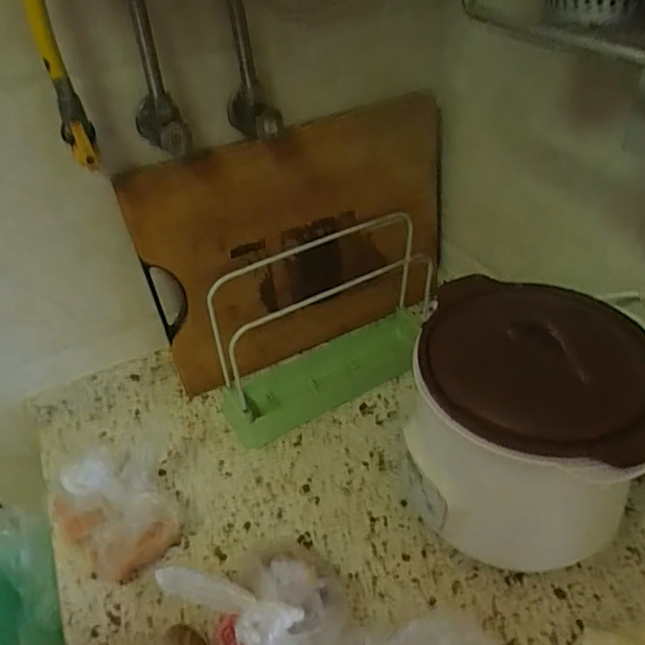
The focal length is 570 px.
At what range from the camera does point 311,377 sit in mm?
723

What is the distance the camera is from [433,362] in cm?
49.0

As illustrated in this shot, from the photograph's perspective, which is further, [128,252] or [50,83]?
[128,252]

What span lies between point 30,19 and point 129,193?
0.559ft

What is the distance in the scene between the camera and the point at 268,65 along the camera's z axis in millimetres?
720

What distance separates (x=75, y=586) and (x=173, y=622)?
0.11m

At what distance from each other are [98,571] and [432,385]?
15.25 inches

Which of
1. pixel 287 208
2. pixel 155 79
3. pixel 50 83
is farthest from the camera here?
pixel 287 208

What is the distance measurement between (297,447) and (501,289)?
0.991 ft

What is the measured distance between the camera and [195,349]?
0.72 metres

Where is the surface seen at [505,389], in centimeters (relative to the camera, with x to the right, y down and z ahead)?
(14.4, 5.2, 44.8)

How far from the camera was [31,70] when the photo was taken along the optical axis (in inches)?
19.18

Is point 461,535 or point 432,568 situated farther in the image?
point 432,568

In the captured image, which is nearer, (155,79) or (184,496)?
(155,79)

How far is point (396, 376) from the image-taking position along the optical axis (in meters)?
0.74

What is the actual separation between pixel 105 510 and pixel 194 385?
20.3cm

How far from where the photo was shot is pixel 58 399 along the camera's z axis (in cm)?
71.8

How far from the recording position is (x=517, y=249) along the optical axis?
0.66 meters

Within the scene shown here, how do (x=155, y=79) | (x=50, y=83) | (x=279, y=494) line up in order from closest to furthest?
(x=50, y=83) < (x=155, y=79) < (x=279, y=494)

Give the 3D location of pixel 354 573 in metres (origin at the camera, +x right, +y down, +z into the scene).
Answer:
(0.031, 0.243, 0.552)

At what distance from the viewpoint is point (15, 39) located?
0.47 m

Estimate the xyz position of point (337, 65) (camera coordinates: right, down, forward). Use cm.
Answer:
(2.0, -34.8, 77.0)

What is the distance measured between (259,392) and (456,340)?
0.31m
